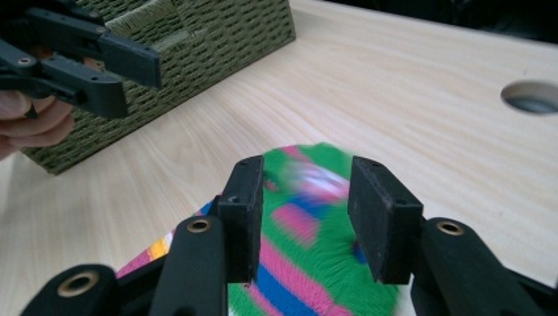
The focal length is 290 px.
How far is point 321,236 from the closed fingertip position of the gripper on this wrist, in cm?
10.5

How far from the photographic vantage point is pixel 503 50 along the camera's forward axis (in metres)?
0.300

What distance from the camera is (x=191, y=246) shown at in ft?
0.200

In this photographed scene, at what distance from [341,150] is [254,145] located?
0.292 ft

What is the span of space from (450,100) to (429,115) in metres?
0.028

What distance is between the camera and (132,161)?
0.330 metres

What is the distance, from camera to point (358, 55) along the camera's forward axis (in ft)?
1.187

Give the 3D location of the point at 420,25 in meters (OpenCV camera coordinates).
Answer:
(0.187, -0.174, 0.374)

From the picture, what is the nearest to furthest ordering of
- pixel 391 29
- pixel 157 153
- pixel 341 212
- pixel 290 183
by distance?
pixel 341 212
pixel 290 183
pixel 157 153
pixel 391 29

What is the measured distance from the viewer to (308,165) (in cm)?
24.6

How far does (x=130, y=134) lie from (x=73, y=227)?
0.131 m

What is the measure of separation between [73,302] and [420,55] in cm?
37.3

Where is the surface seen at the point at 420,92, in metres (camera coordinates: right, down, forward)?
(0.143, -0.066, 0.287)

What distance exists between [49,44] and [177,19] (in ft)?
0.585

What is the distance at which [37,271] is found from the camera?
0.255m

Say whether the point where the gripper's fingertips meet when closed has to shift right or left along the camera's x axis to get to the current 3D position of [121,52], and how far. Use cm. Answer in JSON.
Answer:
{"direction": "left", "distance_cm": 10.5}

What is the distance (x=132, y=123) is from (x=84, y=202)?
11.3cm

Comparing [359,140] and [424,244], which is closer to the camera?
[424,244]

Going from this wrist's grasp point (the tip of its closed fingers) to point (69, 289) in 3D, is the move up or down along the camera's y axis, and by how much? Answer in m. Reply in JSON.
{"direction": "down", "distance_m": 0.017}

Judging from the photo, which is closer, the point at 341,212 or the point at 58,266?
the point at 341,212

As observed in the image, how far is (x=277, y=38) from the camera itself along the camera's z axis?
1.371 ft

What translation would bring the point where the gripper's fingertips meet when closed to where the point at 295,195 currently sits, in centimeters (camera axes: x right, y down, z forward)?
(0.5, 2.4, 11.7)

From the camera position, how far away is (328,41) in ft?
1.332

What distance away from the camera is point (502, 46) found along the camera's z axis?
0.305 metres

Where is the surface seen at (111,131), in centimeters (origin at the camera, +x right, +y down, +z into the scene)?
(-20.9, -3.3, 35.5)

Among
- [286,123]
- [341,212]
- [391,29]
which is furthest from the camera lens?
[391,29]

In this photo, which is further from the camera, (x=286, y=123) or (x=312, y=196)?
(x=286, y=123)
